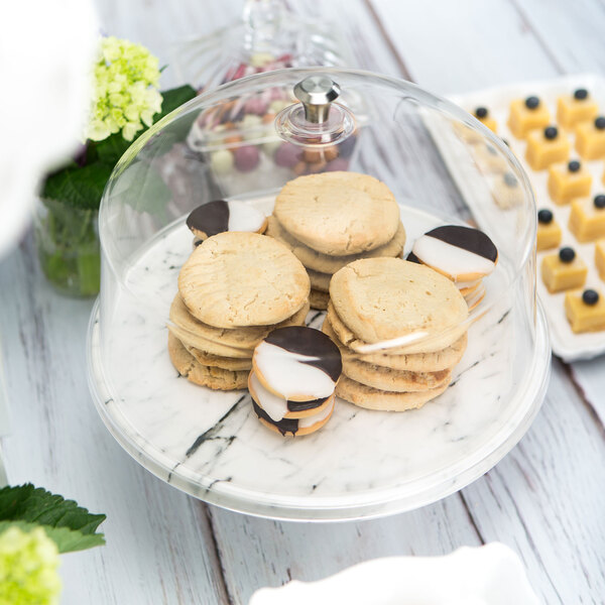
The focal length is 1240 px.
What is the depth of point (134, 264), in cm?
85.8
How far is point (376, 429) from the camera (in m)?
0.76
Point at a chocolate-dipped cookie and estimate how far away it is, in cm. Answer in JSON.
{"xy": [297, 363], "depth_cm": 72.8}
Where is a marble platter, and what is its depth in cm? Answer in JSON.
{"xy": [338, 450], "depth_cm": 75.3}
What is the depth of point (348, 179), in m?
0.85
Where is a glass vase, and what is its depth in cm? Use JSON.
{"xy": [69, 247], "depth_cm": 92.5}
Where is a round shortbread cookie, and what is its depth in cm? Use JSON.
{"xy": [403, 360], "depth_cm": 75.0}
